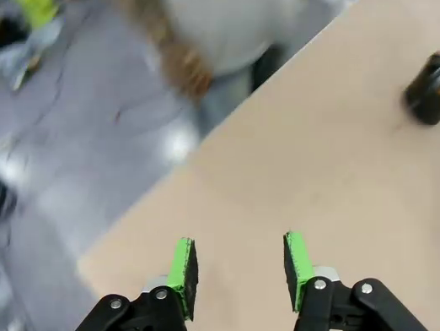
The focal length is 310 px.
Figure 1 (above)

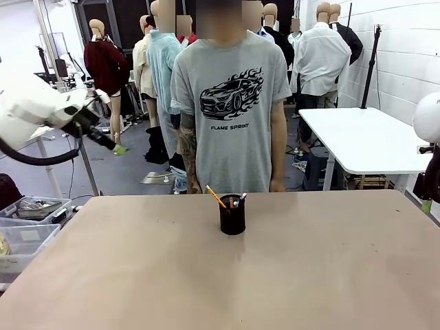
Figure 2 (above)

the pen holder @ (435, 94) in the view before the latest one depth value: 0.35 m
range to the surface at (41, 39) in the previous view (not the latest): 1.64 m
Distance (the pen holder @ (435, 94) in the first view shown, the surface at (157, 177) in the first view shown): 1.18 m
